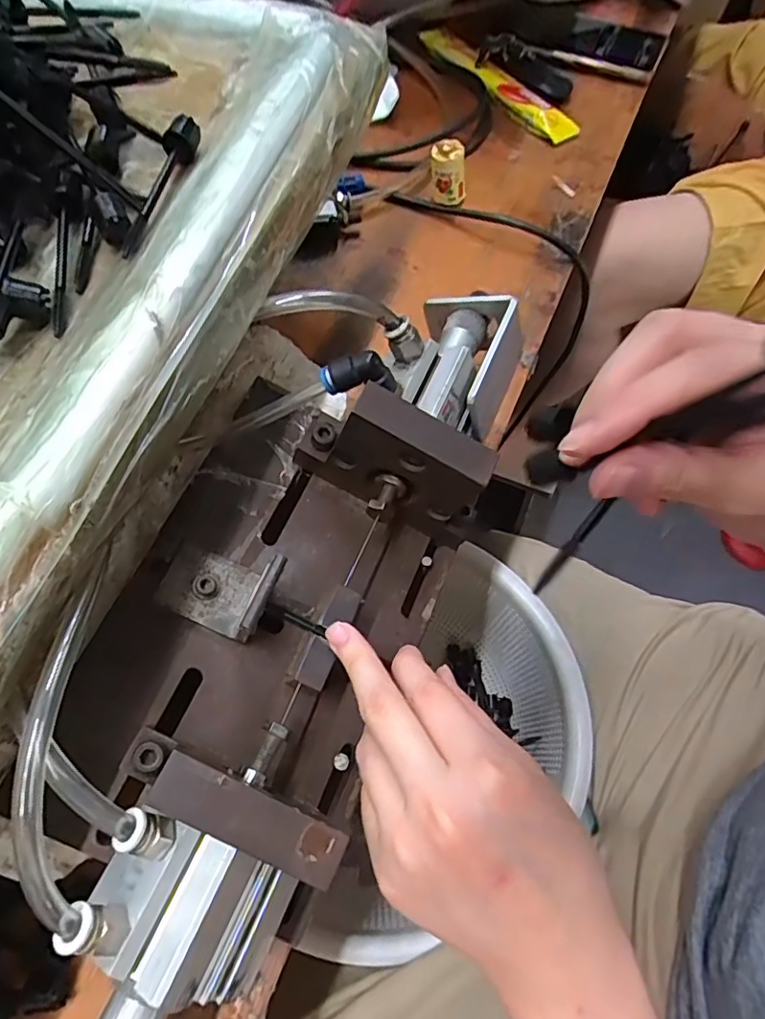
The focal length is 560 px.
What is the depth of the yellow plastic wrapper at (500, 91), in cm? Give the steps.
Opposite edges: (420, 32), (571, 140)
Real size ≈ 17.8 cm
Apparent size = sqrt((571 - 420)^2 + (140 - 32)^2) = 186 px
Distance = focal length * real size / apparent size = 560 * 17.8 / 186 = 53.6 cm
